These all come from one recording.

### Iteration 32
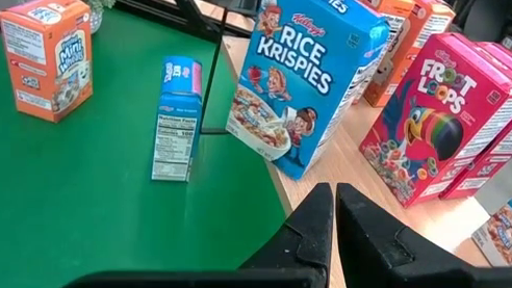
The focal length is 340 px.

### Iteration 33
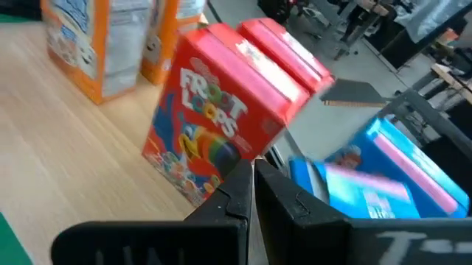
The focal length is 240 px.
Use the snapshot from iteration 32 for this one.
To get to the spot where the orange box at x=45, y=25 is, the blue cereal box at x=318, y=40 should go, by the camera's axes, 25.6 cm to the left, 5.2 cm up and 11.9 cm forward.
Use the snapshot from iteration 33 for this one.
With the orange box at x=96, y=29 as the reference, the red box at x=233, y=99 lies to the right in the picture.
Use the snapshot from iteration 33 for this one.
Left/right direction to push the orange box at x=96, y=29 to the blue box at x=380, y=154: right.
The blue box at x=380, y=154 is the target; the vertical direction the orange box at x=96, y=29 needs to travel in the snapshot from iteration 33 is down.
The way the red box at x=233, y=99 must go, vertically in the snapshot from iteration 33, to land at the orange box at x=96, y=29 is up.
